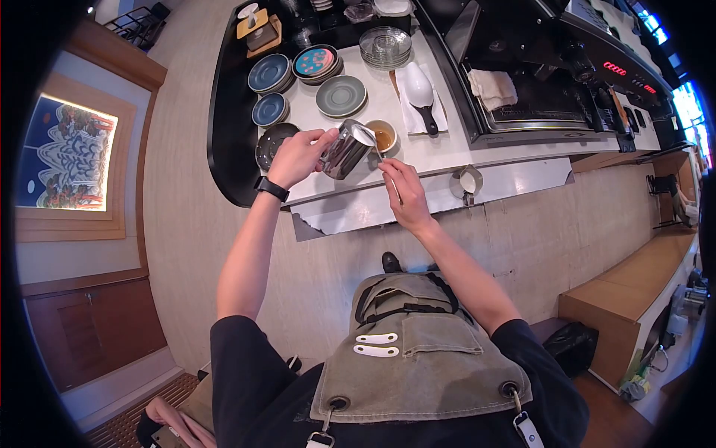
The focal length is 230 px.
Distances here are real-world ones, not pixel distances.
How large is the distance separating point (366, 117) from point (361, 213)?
26.8 cm

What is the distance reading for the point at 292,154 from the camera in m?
0.33

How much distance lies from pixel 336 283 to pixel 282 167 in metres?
1.23

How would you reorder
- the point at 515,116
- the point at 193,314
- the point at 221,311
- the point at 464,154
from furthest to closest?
the point at 193,314 > the point at 464,154 > the point at 515,116 > the point at 221,311

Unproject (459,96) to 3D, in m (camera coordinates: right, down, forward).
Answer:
(0.224, -0.315, 0.463)

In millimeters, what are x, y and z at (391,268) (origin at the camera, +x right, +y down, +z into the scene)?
(150, 267, 1415)

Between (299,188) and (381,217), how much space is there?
0.24m

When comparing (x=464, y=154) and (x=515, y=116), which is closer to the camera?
(x=515, y=116)

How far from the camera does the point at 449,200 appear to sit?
24.43 inches

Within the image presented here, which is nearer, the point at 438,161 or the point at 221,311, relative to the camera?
the point at 221,311

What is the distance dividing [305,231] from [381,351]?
45.5 cm

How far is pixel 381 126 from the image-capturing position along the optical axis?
53.7 cm

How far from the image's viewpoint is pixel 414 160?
1.826ft

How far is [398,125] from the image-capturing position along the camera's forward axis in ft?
1.83

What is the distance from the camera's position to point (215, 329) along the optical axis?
10.39 inches

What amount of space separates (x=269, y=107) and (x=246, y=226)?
0.45 meters

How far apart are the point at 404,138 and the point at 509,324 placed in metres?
0.49

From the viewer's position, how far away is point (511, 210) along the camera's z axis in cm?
135.4

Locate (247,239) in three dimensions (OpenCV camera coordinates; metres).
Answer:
(-0.175, 0.021, 0.304)

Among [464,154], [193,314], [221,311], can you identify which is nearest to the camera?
[221,311]

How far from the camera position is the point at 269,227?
0.33m

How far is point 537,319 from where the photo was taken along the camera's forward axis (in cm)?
127.0

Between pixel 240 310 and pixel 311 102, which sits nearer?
pixel 240 310
